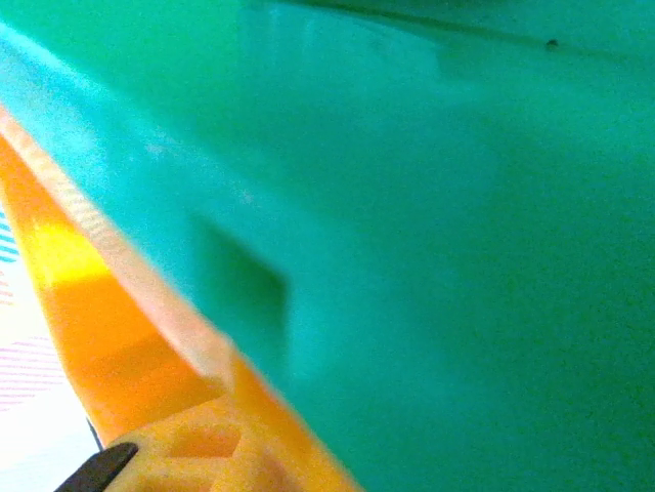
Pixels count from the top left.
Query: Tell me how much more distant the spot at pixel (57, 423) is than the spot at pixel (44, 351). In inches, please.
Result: 2.5
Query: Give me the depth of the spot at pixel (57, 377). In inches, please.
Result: 16.9
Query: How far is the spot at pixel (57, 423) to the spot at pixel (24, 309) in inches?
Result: 7.3
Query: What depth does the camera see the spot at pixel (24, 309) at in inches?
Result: 14.3
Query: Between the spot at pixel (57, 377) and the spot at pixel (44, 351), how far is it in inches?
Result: 1.8
